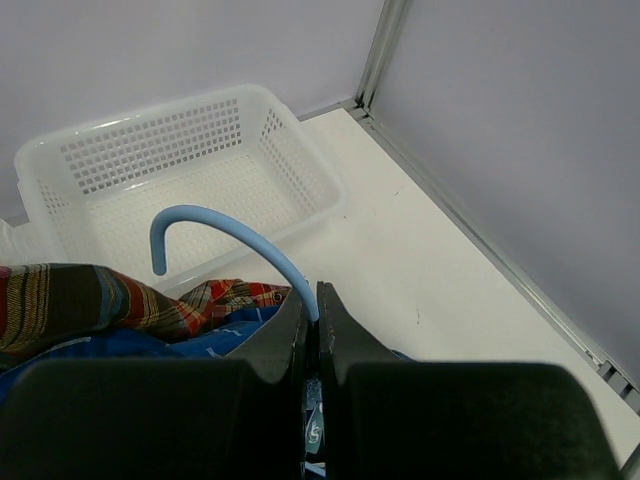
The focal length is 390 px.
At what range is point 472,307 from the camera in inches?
22.84

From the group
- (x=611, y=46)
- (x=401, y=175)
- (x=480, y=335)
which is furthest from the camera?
(x=401, y=175)

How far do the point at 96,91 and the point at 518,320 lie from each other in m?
0.66

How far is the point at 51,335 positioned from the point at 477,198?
2.192ft

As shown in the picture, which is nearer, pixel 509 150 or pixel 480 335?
pixel 480 335

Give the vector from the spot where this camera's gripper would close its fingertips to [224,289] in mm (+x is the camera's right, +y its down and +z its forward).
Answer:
(-123, 40, 353)

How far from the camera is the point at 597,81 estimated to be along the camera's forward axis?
0.48 meters

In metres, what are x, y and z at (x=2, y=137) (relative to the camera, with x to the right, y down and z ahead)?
(-0.372, -0.124, 0.450)

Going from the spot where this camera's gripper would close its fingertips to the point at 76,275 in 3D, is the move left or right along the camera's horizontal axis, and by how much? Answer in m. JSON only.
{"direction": "left", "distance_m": 0.141}

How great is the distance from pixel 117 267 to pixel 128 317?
0.27 m

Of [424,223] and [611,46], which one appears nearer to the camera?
[611,46]

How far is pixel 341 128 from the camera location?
2.414ft

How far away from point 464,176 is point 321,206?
0.31 m

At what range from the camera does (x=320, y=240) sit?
59.4 cm

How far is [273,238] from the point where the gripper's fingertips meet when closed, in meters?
0.32

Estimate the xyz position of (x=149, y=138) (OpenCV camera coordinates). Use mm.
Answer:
(-242, -148, 544)

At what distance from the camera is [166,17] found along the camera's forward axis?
1.496ft

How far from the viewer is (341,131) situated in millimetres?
731

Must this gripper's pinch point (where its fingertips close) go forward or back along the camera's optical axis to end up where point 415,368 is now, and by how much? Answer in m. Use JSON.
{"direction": "back", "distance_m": 0.108}

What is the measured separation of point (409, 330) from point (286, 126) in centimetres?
34.1

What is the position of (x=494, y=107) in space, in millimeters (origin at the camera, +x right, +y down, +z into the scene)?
(269, -212, 602)

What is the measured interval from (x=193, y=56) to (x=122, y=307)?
387 mm

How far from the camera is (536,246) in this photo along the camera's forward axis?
0.65 m

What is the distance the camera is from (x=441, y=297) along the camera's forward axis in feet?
1.90

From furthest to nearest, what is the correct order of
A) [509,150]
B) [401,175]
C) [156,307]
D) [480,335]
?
[401,175]
[509,150]
[480,335]
[156,307]

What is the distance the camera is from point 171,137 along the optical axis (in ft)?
1.85
